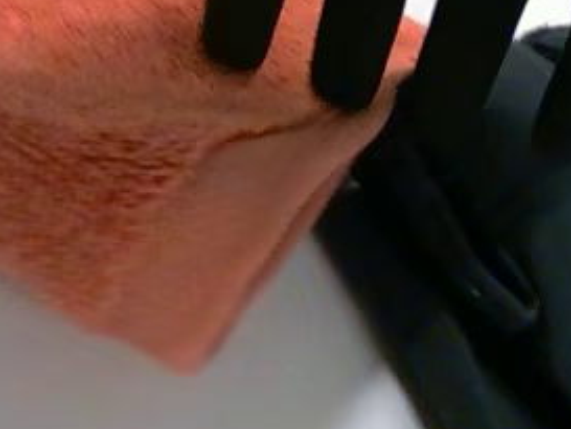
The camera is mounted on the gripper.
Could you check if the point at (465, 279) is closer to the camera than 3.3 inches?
no
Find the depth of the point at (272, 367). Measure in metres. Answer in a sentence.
From where the picture was taken, the point at (272, 367) is about 0.159 metres away.
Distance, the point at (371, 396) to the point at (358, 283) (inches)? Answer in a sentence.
The 3D distance between the point at (371, 396) and the point at (358, 283) comes to 1.0 inches.
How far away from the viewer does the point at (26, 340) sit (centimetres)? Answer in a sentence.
The point at (26, 340) appears at a camera distance of 13.1 centimetres.
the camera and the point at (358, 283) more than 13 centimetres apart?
yes
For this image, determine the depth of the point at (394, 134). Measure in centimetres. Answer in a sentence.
The estimated depth of the point at (394, 134) from the camera is 17.8 centimetres.
